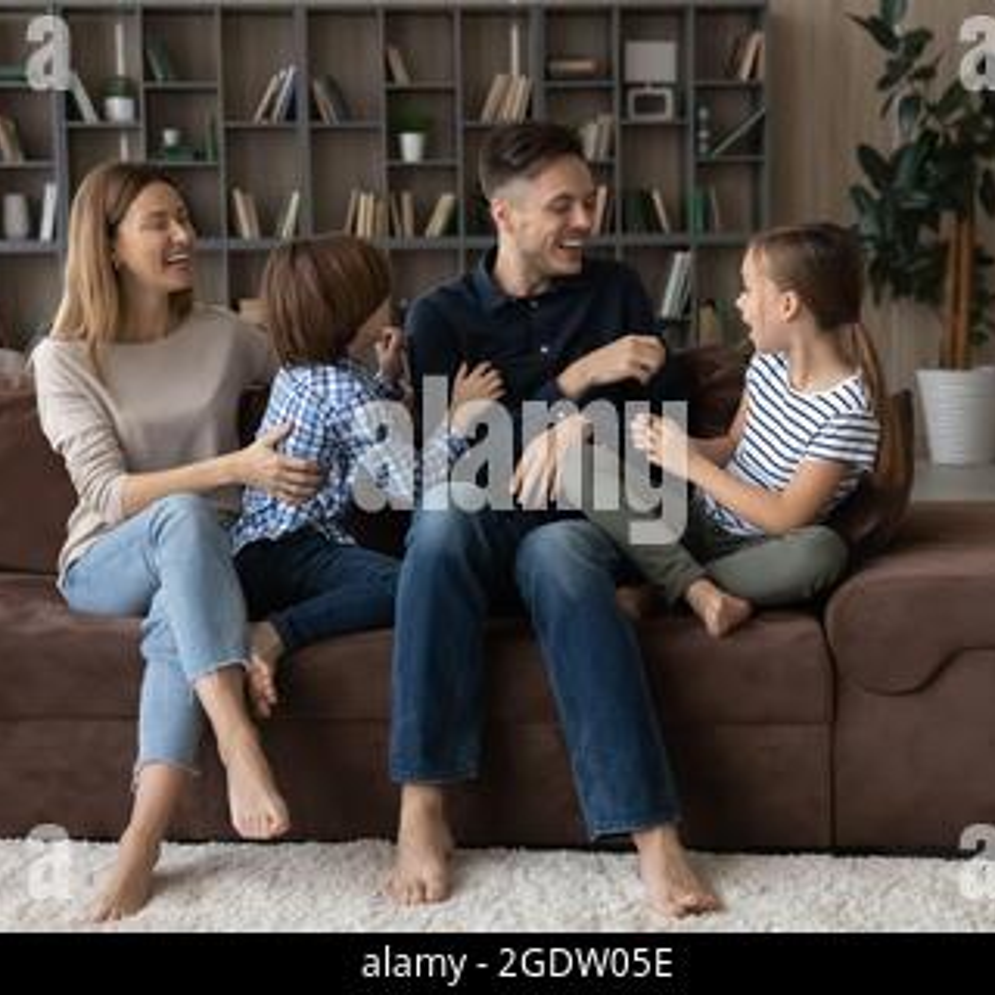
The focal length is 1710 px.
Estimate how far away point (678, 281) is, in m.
7.637
